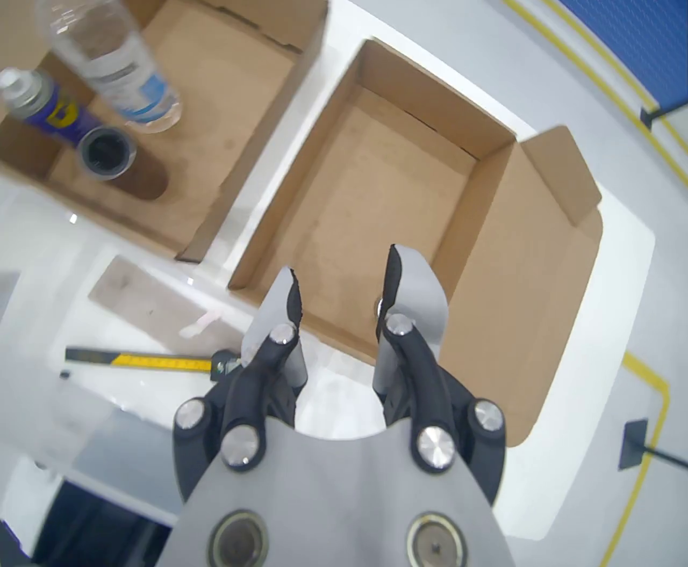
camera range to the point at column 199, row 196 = 29 cm
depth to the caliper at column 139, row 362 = 27 cm
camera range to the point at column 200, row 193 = 29 cm
